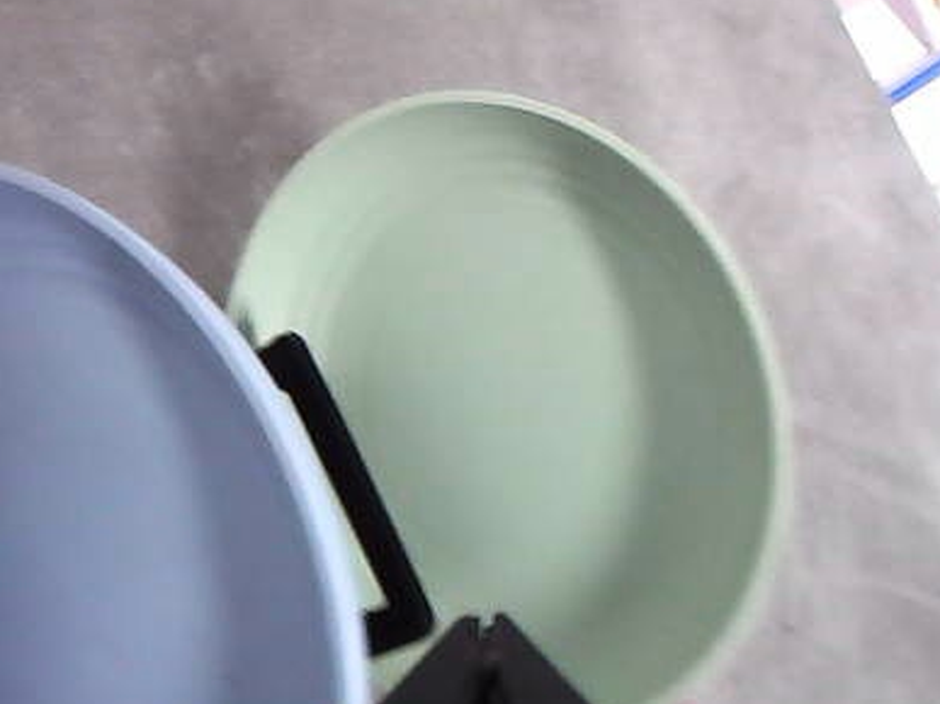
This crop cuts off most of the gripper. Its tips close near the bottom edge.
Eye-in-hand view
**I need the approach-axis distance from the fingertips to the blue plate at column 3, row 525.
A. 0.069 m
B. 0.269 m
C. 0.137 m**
C

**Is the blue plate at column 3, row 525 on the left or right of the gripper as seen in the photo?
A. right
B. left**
B

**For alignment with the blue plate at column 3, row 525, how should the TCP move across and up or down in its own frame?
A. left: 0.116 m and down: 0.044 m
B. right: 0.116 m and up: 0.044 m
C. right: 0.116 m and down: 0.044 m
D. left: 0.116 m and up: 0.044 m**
A

